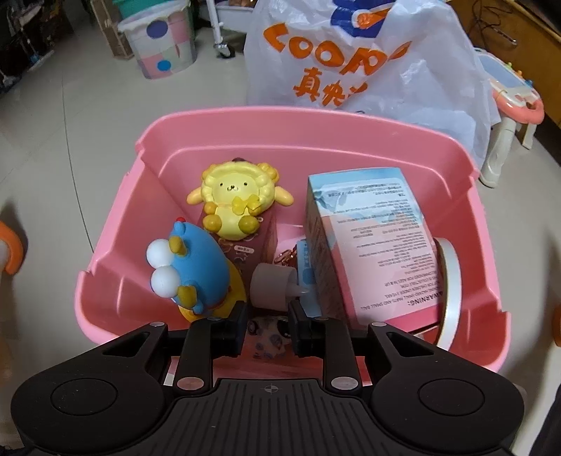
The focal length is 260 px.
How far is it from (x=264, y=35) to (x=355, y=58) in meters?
0.121

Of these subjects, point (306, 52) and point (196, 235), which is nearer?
point (196, 235)

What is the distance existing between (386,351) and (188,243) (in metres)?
0.114

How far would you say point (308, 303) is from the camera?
198 mm

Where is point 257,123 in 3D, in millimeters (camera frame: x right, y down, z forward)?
(-11, -98, 195)

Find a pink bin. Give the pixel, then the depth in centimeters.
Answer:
[487,253], 13.2 centimeters

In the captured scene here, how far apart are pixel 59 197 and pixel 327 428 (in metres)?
0.556

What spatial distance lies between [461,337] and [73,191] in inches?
23.00

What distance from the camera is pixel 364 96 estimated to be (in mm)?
265

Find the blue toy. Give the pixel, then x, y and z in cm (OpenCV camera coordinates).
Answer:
(195,270), at (-4.1, 1.3, 13.7)

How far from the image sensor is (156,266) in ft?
0.439

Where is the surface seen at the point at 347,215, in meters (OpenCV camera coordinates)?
(0.046, -0.018, 0.153)

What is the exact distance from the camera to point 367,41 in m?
0.199

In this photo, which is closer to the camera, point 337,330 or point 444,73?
point 337,330

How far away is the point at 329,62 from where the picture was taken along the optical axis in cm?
24.7

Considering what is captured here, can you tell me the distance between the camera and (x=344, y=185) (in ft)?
0.531

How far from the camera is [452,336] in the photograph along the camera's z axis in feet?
0.370

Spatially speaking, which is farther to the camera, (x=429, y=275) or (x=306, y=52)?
(x=306, y=52)

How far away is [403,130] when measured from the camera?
175 millimetres
